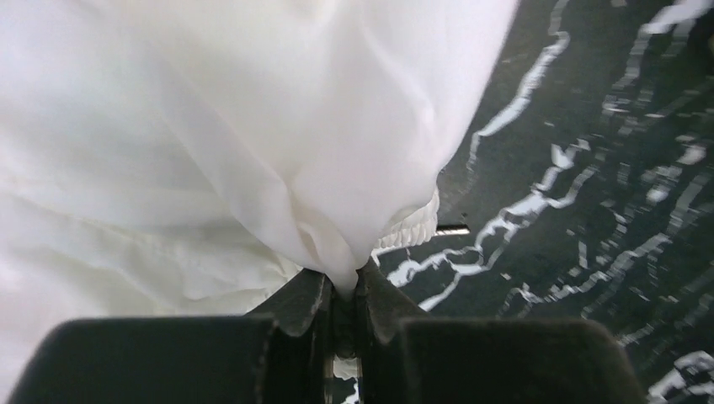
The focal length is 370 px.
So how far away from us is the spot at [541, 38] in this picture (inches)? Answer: 5.6 inches
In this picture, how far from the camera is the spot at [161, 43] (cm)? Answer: 12.5 centimetres
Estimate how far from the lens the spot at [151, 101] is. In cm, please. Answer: 13.0 centimetres
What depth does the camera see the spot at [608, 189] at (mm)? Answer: 174 millimetres
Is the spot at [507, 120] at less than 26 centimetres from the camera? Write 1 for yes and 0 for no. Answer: 1
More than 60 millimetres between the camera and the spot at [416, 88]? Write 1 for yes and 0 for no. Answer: 1
